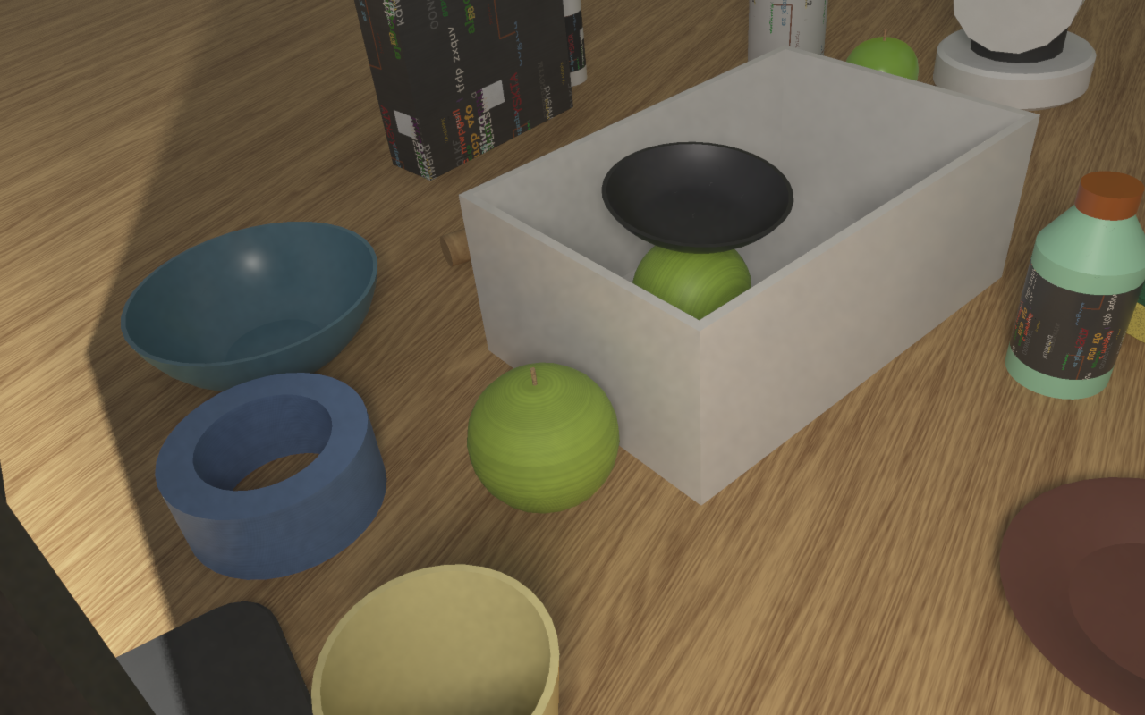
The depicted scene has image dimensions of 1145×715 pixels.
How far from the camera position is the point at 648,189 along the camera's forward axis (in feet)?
1.94

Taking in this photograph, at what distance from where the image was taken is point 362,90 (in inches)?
40.16

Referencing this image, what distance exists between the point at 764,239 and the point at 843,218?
0.07 meters

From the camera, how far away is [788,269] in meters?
0.46

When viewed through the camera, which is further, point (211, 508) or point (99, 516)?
point (99, 516)

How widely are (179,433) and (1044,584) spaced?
45.6cm

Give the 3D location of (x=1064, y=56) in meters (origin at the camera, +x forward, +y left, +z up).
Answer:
(0.831, -0.446, 0.273)

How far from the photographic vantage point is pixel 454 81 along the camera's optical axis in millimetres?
809

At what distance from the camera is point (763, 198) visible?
1.886 ft

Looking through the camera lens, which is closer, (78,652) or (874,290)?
(78,652)

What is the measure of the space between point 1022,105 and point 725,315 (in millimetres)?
552

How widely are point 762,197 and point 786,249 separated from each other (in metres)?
0.12

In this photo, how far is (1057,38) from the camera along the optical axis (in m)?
0.82

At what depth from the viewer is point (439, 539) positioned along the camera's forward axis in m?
0.50

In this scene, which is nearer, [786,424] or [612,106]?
[786,424]

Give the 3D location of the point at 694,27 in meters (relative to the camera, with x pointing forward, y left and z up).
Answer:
(1.077, -0.144, 0.388)

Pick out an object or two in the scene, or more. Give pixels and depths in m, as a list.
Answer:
- bottle [1081, 290]: 0.495 m

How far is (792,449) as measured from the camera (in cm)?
52.9
